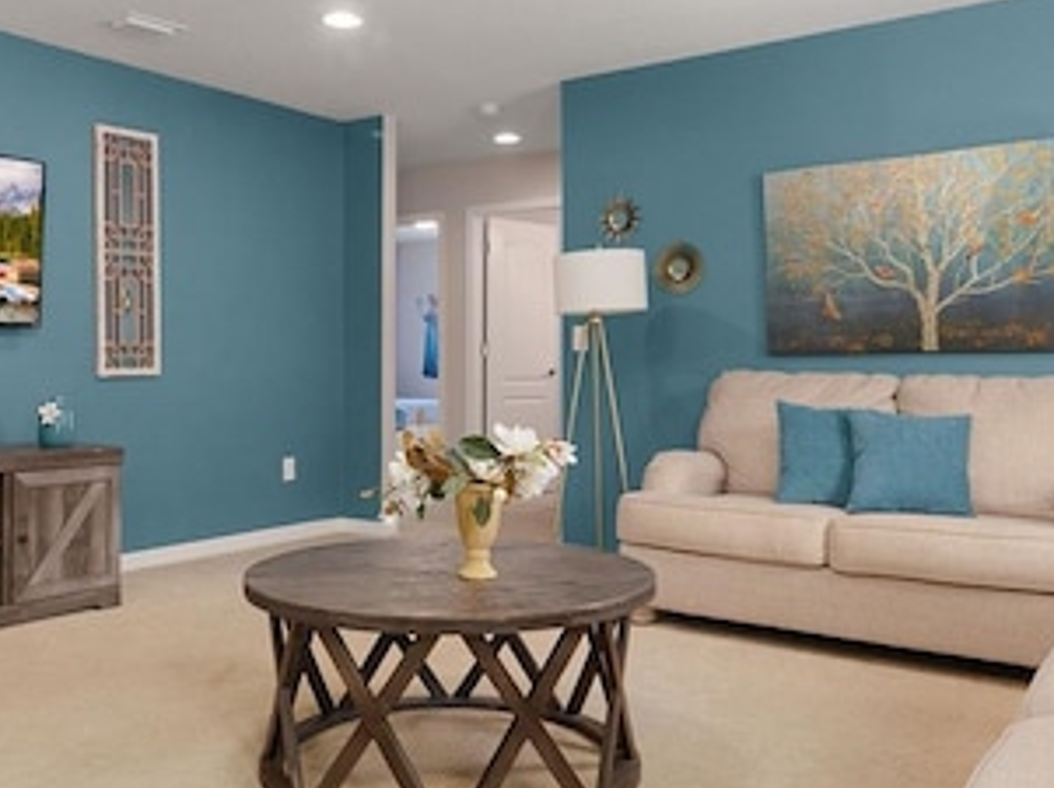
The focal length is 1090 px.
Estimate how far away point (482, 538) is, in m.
2.566
